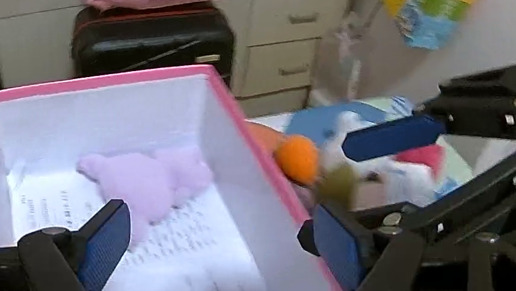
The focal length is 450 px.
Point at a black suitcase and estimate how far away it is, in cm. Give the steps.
Position in the image: (113, 40)
Opposite edges: (72, 36), (234, 44)
Apparent size = sqrt((234 - 72)**2 + (44 - 36)**2) = 162 px
Real size ~ 35.4 cm
Distance from the camera = focal length * real size / apparent size = 450 * 35.4 / 162 = 98.3 cm
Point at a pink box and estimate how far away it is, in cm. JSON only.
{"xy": [224, 265], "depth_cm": 36.4}
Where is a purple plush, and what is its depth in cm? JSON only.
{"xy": [163, 182], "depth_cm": 39.6}
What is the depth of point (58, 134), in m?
0.396
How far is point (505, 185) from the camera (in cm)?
13.8
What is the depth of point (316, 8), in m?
1.330
